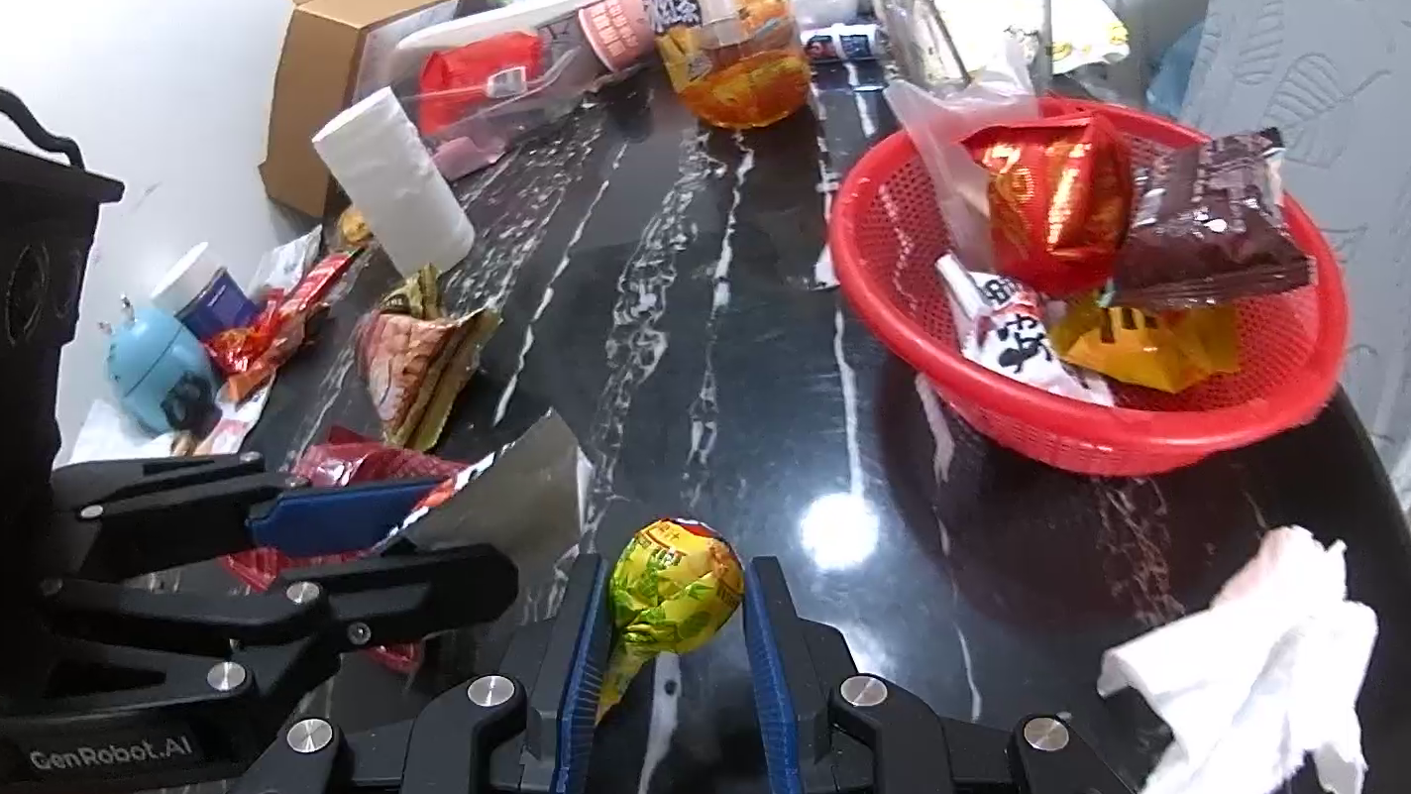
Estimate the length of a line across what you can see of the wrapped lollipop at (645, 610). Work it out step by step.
True size ≈ 2.1 cm
Edge pixels: (612, 566), (678, 654)
Size in the image = √((678 - 612)² + (654 - 566)²) = 110 px
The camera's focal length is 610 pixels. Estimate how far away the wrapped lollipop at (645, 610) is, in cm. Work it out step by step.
Distance from the camera = focal length · true size / size in the image = 610 · 2.1 / 110 = 11.6 cm
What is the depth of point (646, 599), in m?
0.11
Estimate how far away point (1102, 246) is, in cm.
15.5
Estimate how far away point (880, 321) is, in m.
0.15
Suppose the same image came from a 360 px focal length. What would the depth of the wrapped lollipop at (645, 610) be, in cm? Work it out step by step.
Distance from the camera = focal length · true size / size in the image = 360 · 2.1 / 110 = 6.9 cm
